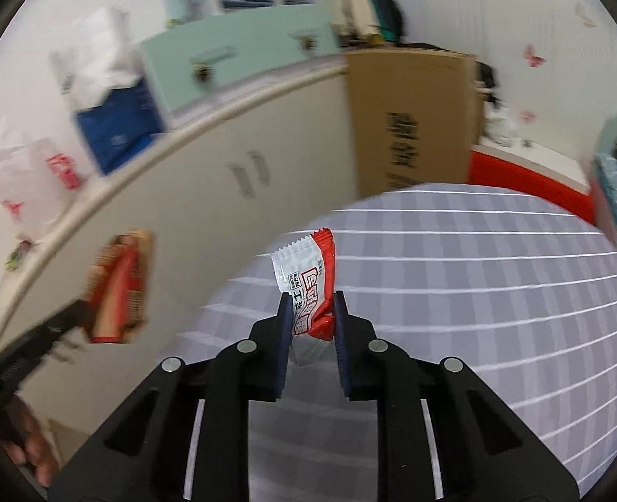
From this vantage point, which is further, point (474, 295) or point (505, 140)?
point (505, 140)

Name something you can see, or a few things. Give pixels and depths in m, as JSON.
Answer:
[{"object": "small white-and-red plastic snack wrapper", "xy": [309, 287], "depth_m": 0.126}]

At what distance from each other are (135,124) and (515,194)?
2.756 feet

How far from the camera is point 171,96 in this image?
49.0 cm

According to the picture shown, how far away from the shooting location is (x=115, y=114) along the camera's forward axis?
42.4 cm

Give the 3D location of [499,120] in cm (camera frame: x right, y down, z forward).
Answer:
(91.0, -60.4, 79.3)

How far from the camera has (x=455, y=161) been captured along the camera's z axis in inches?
27.85

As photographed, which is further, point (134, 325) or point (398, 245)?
point (398, 245)

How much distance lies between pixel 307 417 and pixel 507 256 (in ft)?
0.718

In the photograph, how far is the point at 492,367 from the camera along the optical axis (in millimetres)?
125

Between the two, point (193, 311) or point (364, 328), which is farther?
point (193, 311)

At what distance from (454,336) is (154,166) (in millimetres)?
617

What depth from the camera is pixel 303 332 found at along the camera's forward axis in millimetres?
123

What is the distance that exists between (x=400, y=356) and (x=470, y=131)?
3.050ft

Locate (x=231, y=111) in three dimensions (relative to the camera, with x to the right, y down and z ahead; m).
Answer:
(-0.204, -0.360, 0.550)

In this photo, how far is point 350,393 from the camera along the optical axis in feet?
0.218

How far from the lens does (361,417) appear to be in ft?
0.433

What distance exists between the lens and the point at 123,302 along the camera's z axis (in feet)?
0.488
